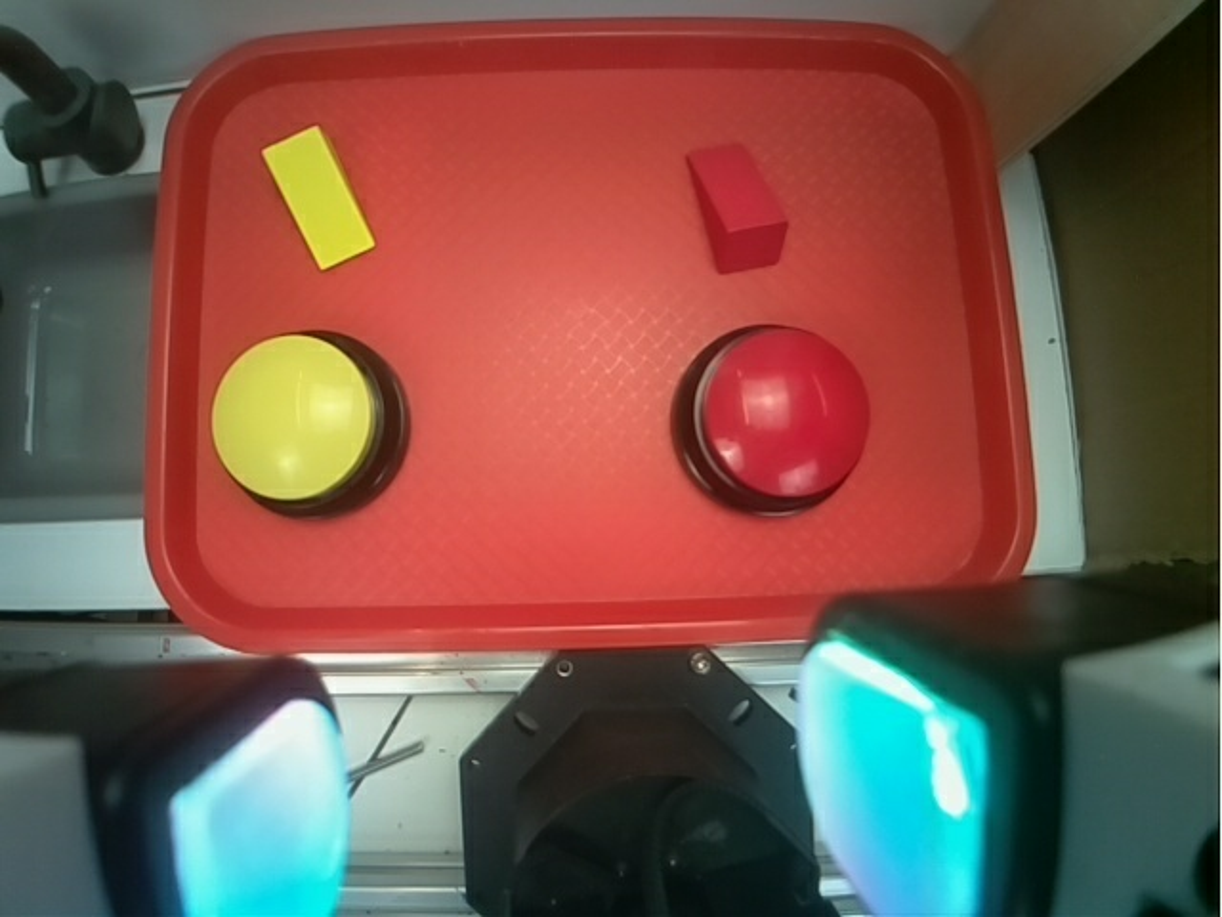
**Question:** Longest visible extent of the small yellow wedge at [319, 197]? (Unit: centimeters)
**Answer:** Around 6.2 cm.

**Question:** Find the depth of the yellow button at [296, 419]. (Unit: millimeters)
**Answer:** Around 264 mm.

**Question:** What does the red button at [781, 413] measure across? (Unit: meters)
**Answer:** Around 0.077 m.

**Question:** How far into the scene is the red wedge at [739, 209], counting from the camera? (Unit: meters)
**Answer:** Around 0.288 m.

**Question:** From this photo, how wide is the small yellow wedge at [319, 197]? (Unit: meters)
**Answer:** Around 0.031 m.

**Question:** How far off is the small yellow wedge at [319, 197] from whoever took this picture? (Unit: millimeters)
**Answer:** Around 291 mm.

